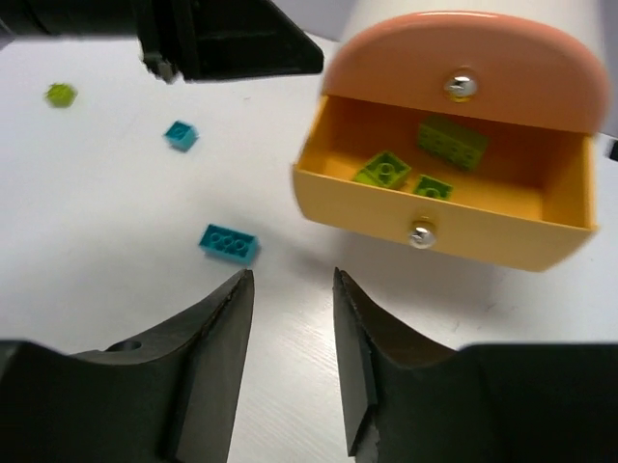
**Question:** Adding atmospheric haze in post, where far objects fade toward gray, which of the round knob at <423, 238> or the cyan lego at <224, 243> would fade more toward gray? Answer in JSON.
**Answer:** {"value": "the cyan lego"}

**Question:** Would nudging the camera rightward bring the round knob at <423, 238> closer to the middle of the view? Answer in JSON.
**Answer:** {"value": "yes"}

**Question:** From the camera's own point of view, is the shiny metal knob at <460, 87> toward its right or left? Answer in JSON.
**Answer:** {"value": "right"}

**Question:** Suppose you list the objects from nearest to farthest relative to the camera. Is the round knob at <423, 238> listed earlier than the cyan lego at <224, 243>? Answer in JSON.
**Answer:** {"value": "yes"}

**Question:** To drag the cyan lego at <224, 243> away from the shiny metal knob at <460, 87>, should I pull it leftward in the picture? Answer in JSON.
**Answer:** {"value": "yes"}

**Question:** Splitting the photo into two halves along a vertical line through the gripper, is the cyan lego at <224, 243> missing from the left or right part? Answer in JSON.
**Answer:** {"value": "right"}

